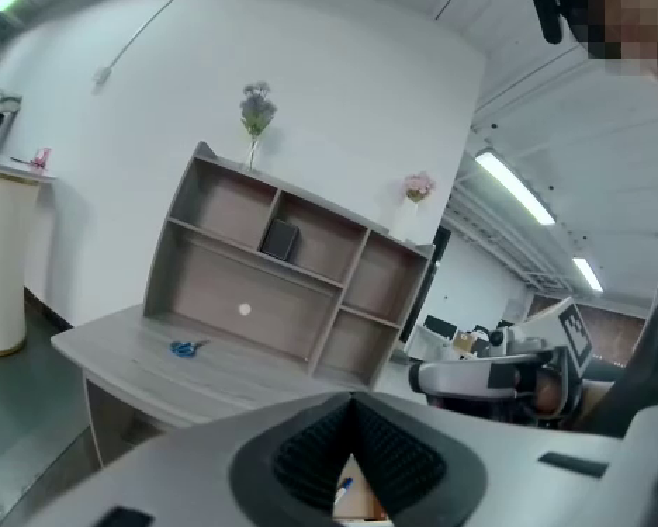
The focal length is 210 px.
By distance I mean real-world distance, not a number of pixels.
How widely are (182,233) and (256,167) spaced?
32.4 centimetres

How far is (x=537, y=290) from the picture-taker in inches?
111.17

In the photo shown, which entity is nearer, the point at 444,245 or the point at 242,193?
the point at 242,193

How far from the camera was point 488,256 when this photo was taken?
3.046m

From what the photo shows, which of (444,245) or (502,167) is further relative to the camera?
(444,245)

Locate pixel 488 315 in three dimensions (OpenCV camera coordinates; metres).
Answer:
(2.745, 0.841, 2.982)

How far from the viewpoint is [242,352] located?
1.989 feet

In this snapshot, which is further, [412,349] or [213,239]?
[412,349]

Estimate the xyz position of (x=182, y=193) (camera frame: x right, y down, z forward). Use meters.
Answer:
(-0.428, -0.213, 0.553)

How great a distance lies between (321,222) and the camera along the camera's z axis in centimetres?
69.7

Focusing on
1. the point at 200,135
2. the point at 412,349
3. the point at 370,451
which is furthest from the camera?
the point at 412,349

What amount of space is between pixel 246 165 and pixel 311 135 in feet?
0.802

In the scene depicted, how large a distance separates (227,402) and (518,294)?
180.76 inches

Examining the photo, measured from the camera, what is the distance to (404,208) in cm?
69.1

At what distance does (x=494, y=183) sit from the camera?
1.835 m

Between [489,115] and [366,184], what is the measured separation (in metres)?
1.492

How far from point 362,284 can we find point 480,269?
3.331 metres

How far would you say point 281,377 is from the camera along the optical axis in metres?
0.553

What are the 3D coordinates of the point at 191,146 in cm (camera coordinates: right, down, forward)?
(-48.5, -42.1, 65.1)

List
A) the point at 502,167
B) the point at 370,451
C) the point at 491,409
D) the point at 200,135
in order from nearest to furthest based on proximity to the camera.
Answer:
1. the point at 370,451
2. the point at 491,409
3. the point at 200,135
4. the point at 502,167

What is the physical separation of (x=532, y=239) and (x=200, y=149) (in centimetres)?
349.8

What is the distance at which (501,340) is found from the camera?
162mm

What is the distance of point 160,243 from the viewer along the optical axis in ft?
1.768
